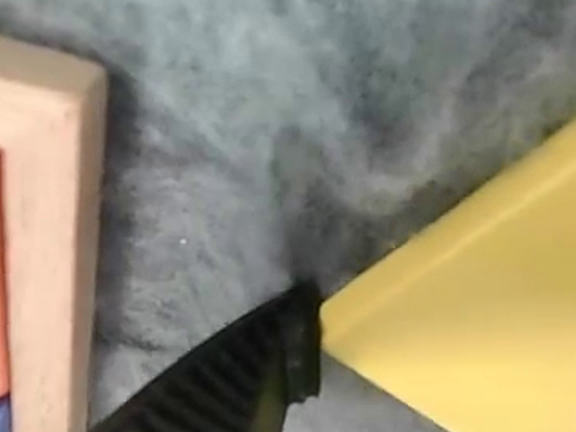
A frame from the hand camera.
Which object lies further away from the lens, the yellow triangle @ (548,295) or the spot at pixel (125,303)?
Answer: The spot at pixel (125,303) is further away.
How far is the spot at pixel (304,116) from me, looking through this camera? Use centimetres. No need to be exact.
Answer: Estimated at 9 centimetres.
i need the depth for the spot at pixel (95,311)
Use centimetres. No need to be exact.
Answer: 12 centimetres, roughly.
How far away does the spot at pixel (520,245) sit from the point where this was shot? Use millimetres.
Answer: Roughly 91 millimetres.
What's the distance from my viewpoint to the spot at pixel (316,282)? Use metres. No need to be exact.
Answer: 0.11 metres or so.
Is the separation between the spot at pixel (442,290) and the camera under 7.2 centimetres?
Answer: No.
